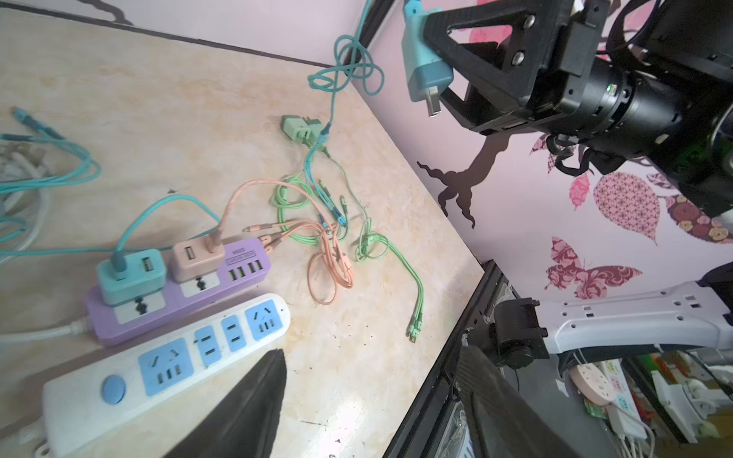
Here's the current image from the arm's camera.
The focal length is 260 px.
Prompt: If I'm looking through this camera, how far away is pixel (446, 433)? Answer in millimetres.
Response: It's 384 millimeters away.

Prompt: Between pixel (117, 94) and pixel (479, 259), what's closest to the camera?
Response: The nearer one is pixel (117, 94).

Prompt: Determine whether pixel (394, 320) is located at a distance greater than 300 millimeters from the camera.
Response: yes

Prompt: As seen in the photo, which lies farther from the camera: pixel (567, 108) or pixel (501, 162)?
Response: Pixel (501, 162) is further.

